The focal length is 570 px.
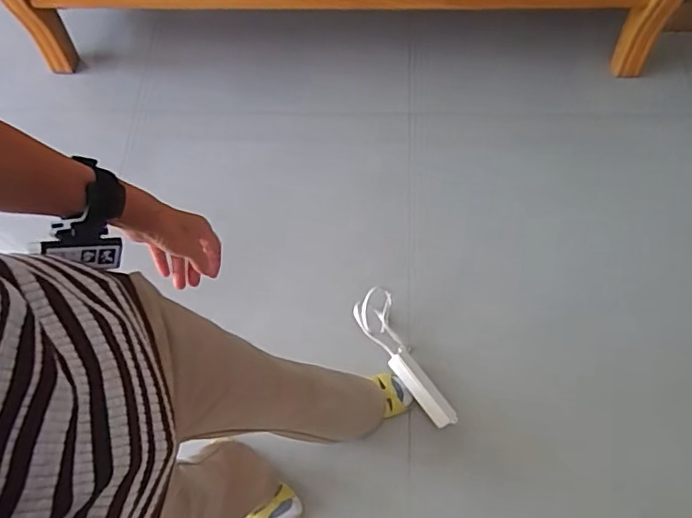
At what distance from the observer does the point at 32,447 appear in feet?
0.979

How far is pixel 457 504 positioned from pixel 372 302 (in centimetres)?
44.8

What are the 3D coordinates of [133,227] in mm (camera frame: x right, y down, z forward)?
(-198, -30, 531)

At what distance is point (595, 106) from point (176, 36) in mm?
1167

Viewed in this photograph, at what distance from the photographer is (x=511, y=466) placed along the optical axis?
1.185 m

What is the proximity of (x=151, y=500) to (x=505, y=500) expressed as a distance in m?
0.953

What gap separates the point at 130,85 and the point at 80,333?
58.34 inches

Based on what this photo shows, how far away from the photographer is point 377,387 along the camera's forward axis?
1.135 meters

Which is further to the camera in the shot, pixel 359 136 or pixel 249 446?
pixel 359 136

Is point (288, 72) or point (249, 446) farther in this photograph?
point (288, 72)

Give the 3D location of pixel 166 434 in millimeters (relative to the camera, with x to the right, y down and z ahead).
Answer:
(-128, 125, 406)

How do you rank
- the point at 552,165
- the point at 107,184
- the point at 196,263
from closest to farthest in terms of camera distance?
1. the point at 107,184
2. the point at 196,263
3. the point at 552,165

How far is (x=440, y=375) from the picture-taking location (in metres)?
1.263

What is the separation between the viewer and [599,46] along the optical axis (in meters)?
1.476

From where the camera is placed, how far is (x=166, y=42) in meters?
1.592

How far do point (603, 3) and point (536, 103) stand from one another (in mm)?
299

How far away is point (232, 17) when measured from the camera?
156.7cm

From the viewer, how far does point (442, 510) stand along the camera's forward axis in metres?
1.164

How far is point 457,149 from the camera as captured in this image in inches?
58.64

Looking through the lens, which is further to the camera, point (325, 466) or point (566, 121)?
point (566, 121)

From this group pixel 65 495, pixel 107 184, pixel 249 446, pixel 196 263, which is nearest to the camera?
pixel 65 495

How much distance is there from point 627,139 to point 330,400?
43.90 inches

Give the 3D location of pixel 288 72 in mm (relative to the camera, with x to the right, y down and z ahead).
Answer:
(-157, -512, 1551)
